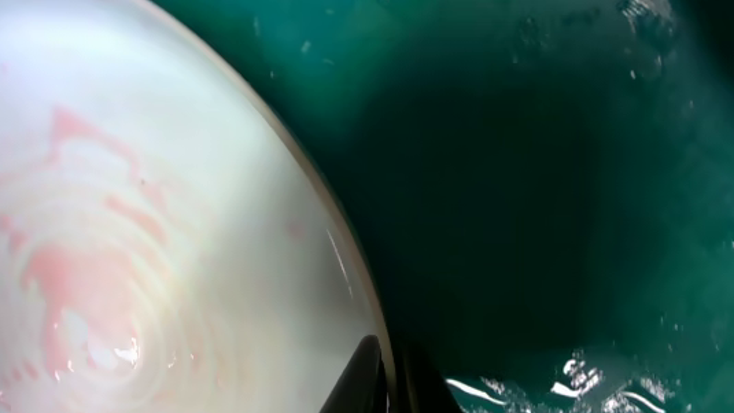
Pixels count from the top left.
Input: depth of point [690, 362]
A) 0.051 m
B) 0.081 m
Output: B
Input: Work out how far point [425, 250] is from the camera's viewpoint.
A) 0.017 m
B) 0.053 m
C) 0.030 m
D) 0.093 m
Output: D
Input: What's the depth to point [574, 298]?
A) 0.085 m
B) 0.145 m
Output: A
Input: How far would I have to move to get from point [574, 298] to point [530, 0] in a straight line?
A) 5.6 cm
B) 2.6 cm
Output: A
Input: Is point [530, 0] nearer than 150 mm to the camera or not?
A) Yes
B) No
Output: A
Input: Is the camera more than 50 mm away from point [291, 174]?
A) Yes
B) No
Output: A
